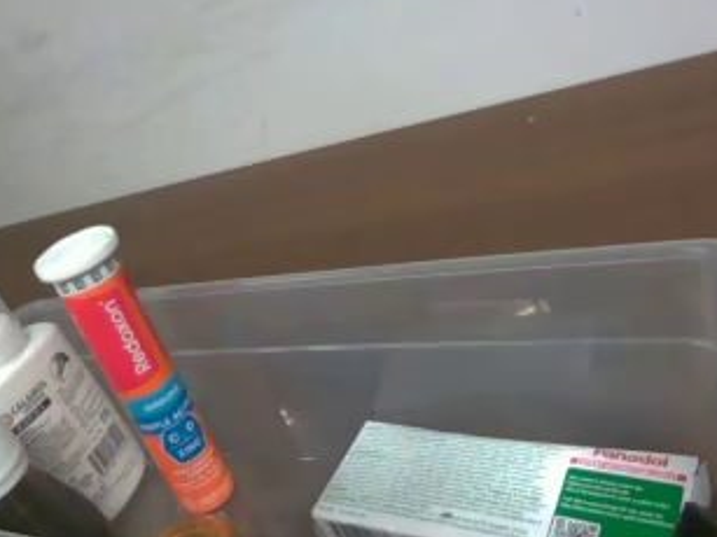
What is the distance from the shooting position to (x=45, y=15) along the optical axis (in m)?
0.663

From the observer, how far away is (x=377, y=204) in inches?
21.68

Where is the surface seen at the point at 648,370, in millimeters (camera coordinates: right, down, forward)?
(94, 34, 265)

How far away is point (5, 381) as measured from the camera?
305 millimetres

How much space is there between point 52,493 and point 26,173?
1.946ft

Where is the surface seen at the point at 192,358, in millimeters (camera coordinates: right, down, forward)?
(-78, 42, 346)

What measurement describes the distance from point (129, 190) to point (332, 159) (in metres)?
0.238

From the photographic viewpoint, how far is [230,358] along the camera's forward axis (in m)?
0.340

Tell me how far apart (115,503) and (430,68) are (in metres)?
0.418

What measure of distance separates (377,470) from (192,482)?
0.093 meters

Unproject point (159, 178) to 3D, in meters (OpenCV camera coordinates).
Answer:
(-0.198, -0.089, 0.736)

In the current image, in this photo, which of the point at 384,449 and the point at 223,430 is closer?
the point at 384,449

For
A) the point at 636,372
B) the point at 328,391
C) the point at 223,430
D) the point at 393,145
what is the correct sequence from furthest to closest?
the point at 393,145 → the point at 223,430 → the point at 328,391 → the point at 636,372

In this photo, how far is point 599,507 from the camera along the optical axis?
246 millimetres

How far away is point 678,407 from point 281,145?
479 millimetres

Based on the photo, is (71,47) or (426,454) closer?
(426,454)

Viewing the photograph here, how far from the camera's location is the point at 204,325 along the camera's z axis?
330 mm

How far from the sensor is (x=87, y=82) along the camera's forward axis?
2.274 feet

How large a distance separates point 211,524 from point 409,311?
10.7cm

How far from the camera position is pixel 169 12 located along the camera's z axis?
0.638 metres

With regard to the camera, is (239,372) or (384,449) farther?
(239,372)

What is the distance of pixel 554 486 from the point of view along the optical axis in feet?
0.841

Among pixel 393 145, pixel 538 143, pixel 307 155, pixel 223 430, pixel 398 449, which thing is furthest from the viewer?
pixel 307 155
